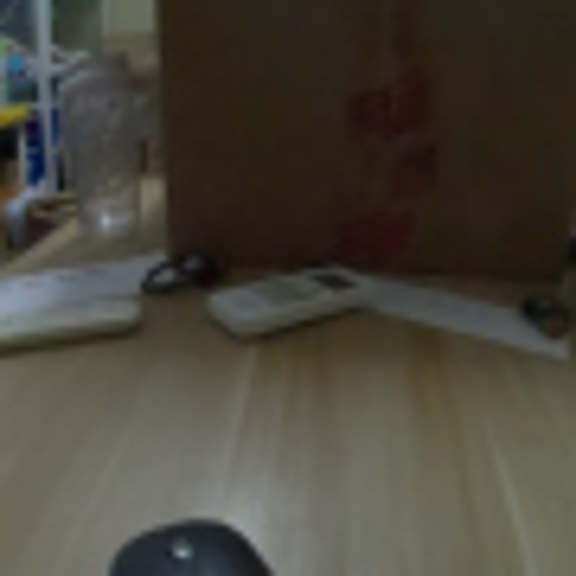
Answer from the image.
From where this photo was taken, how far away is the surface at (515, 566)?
Estimated at 0.210 m.
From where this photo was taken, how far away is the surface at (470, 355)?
Estimated at 0.390 m.
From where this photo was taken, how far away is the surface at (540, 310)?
Estimated at 0.449 m.
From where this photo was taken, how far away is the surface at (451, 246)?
Estimated at 0.522 m.
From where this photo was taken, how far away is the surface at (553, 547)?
Estimated at 0.220 m.
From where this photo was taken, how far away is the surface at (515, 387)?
Estimated at 0.352 m.
